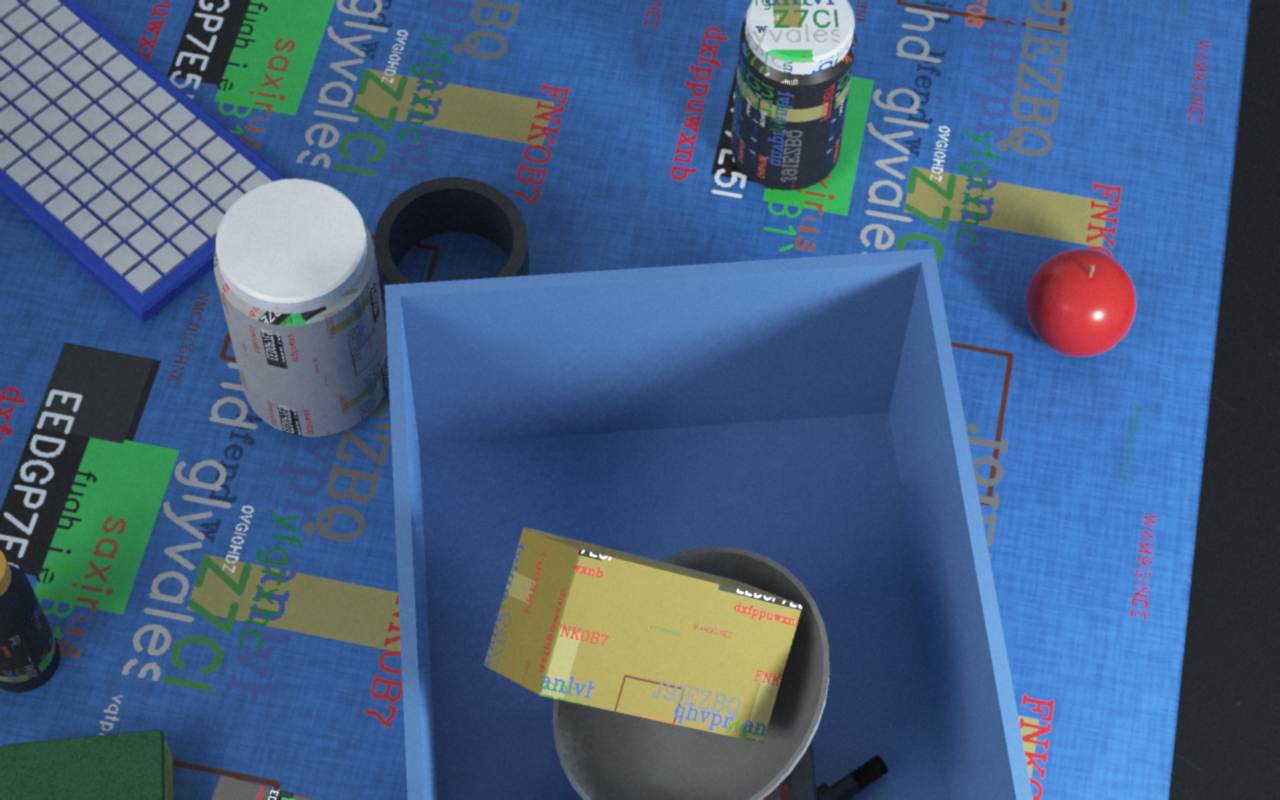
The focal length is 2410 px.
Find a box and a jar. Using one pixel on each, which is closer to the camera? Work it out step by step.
Box: pixel (641, 636), depth ~ 116.9 cm
Jar: pixel (303, 306), depth ~ 132.1 cm
Compare the depths: 116.9 < 132.1
Closer: box
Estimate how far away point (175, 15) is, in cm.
160.4
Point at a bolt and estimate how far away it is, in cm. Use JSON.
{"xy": [853, 781], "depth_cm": 132.5}
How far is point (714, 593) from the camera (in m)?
1.186
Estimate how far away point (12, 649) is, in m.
1.313
